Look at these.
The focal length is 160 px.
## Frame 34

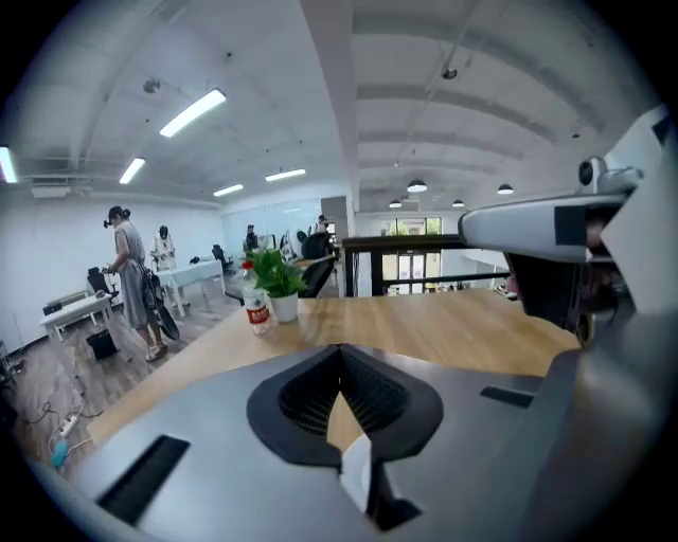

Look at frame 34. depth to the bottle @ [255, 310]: 0.441 m
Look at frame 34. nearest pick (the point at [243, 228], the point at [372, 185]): the point at [243, 228]
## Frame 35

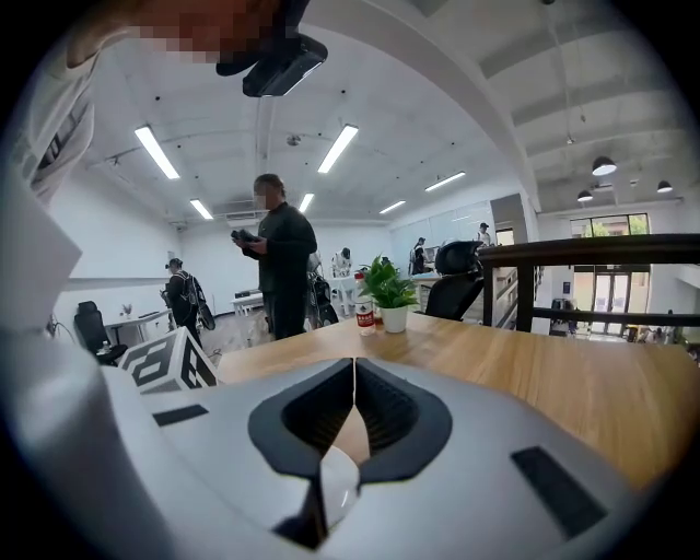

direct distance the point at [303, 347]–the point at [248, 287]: 5.398 m
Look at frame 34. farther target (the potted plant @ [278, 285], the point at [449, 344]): the potted plant @ [278, 285]
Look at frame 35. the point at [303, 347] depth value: 0.539 m
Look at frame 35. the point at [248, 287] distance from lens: 4.846 m
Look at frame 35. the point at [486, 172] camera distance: 3.514 m
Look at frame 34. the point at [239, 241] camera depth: 5.310 m
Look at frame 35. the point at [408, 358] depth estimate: 0.396 m
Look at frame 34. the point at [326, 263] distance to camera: 0.915 m
